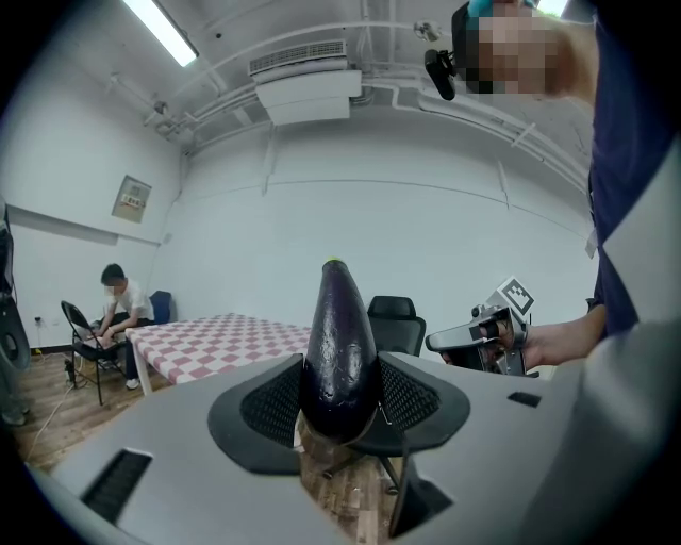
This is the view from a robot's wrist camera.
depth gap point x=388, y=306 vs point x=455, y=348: 3.2 feet
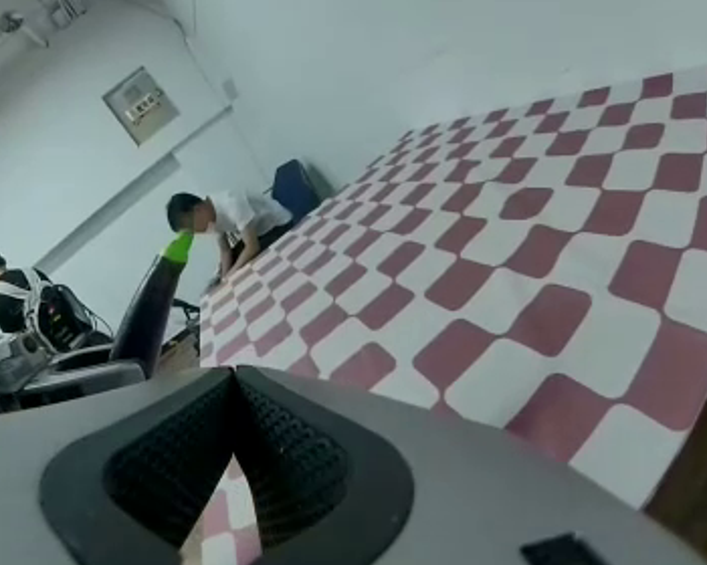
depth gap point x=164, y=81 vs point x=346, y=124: 1.3 feet
